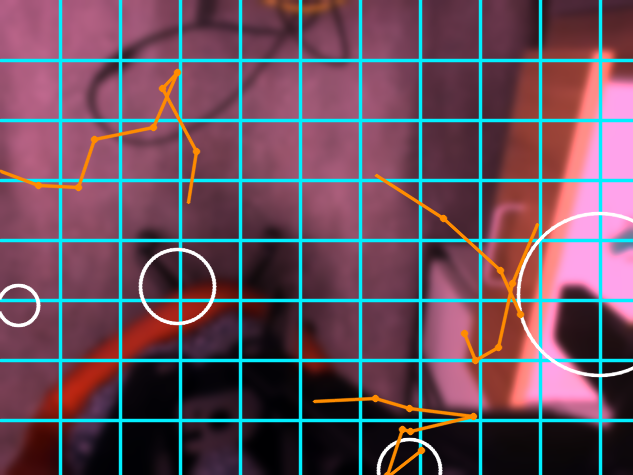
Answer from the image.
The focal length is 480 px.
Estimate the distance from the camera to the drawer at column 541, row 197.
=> 0.528 meters.
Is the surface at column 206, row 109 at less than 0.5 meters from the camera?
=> No.
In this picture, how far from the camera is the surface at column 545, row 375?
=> 0.661 meters.
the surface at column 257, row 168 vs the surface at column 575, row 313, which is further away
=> The surface at column 257, row 168.
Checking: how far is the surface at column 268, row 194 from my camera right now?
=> 1.394 meters.
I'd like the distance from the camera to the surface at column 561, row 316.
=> 0.154 meters.
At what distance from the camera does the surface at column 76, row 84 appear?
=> 1.267 meters.
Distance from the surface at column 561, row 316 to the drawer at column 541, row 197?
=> 0.417 meters.
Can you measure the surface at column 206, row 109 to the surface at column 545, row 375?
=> 1.028 meters.
